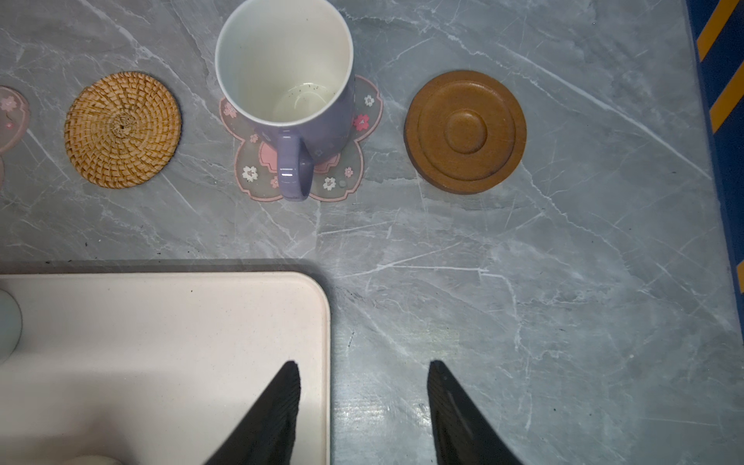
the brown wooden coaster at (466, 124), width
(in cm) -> roughly 11.1 cm
